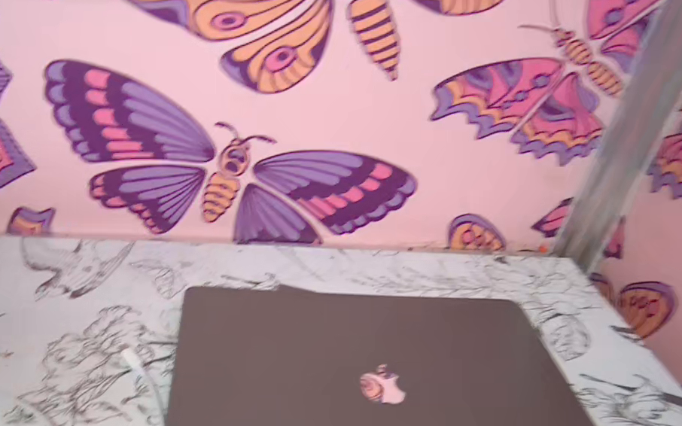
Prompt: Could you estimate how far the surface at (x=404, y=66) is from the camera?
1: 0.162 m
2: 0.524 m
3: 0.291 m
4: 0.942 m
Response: 2: 0.524 m

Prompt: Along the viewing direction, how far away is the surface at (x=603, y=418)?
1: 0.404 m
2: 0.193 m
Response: 1: 0.404 m

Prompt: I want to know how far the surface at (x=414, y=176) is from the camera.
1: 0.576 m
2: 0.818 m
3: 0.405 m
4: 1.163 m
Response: 1: 0.576 m

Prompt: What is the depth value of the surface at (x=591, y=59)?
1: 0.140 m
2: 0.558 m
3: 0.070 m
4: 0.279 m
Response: 2: 0.558 m

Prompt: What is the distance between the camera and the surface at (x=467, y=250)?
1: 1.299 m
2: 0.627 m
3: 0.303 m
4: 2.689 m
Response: 2: 0.627 m

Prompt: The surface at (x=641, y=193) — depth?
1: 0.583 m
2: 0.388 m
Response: 1: 0.583 m

